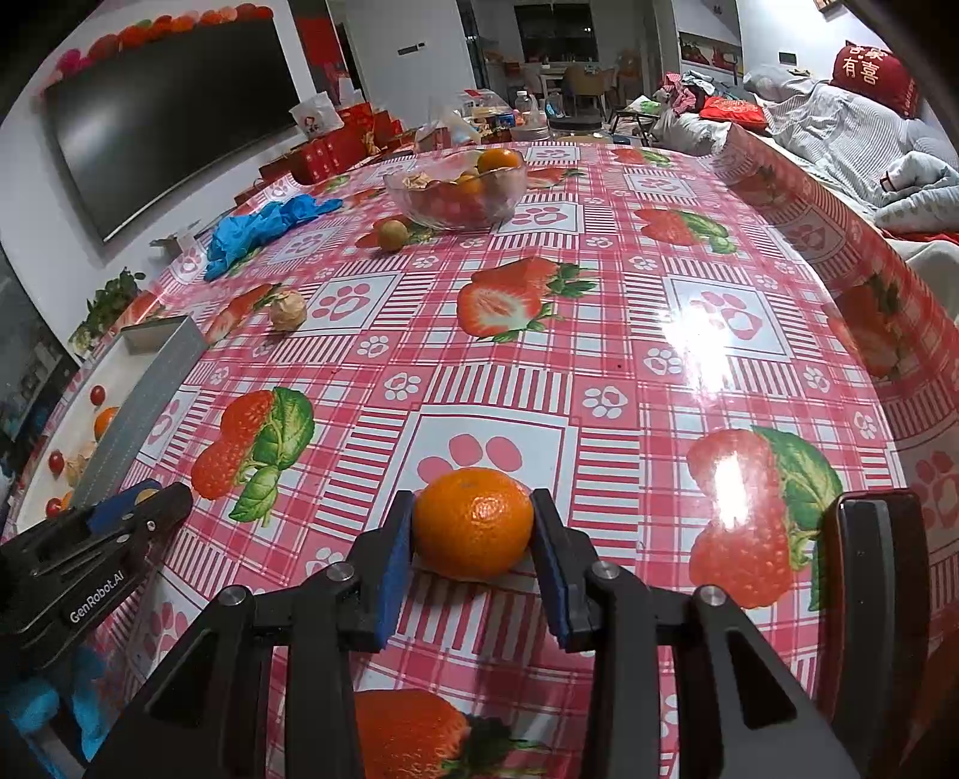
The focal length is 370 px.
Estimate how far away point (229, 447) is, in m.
0.18
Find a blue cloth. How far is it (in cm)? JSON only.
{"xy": [238, 233], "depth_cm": 37.6}
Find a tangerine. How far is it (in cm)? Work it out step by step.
Location: (474, 515)
Edge pixels: (412, 524), (532, 524)
Apparent size = 532 − 412 = 120 px
True size ≈ 3.5 cm
Depth = focal length × true size ÷ apparent size = 370 × 3.5 ÷ 120 = 10.8 cm
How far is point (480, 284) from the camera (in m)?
0.23
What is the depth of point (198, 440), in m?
0.19
